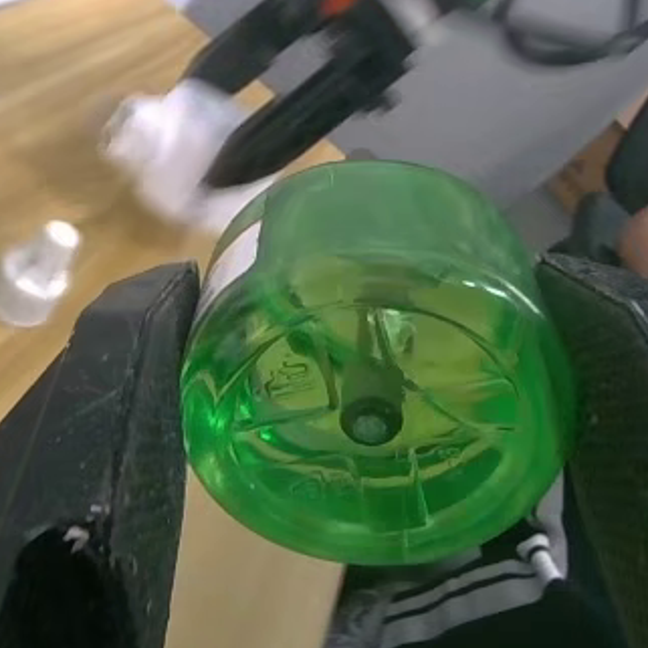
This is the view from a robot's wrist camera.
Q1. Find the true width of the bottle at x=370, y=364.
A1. About 41mm across.

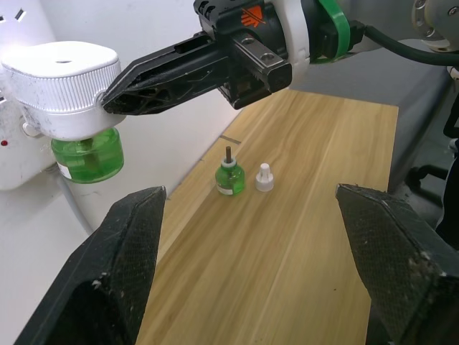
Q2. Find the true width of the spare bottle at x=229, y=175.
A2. About 38mm across.

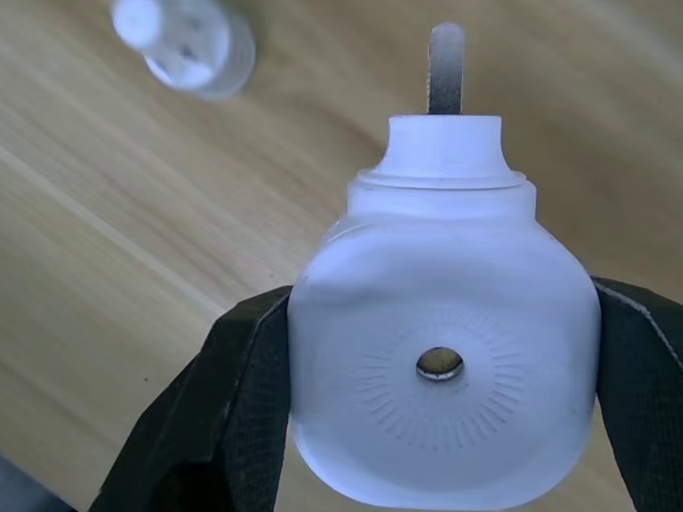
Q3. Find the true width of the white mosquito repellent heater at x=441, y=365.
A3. About 47mm across.

